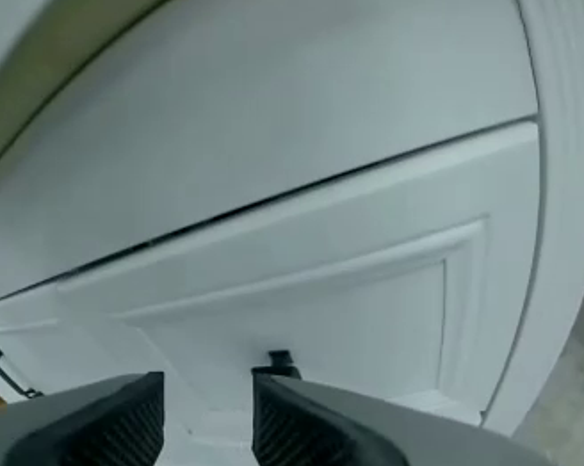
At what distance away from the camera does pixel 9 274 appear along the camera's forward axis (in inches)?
5.51

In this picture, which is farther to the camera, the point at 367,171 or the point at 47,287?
the point at 47,287

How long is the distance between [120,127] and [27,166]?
7.0cm

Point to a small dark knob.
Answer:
[276,363]

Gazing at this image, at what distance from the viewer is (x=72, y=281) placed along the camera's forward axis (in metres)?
0.139

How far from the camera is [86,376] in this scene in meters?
0.201

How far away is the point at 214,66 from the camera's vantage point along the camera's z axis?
87 mm

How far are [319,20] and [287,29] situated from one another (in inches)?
0.45

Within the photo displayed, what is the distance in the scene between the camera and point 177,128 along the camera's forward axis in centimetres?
9.7

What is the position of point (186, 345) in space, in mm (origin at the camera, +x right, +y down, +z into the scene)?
(-69, 79, 164)

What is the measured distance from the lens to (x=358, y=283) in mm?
135

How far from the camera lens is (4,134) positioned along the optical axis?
7.9 centimetres

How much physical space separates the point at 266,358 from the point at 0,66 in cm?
20.5

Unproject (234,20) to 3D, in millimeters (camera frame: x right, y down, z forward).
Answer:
(-16, -75, 80)

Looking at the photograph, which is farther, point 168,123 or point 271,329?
point 271,329

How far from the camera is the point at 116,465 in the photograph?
0.054 meters
